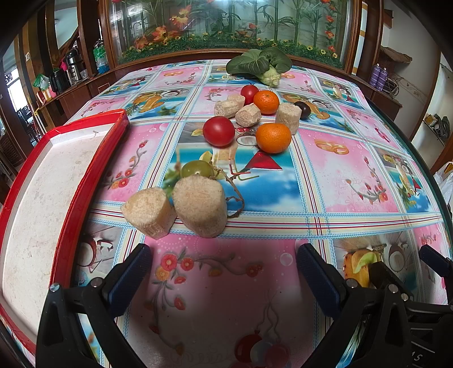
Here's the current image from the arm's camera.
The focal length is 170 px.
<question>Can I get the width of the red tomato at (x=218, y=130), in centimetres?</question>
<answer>About 3.2 centimetres.</answer>
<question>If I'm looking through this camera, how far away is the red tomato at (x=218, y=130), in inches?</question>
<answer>About 6.1 inches.</answer>
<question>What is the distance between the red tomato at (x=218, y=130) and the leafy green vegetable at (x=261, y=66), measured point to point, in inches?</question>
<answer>About 9.5 inches.</answer>
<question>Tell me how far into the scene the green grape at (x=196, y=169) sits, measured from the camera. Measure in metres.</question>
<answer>About 0.125 metres.</answer>
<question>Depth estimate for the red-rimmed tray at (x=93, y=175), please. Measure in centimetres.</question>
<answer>About 12.7 centimetres.</answer>
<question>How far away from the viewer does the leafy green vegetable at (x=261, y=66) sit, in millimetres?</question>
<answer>About 273 millimetres.</answer>
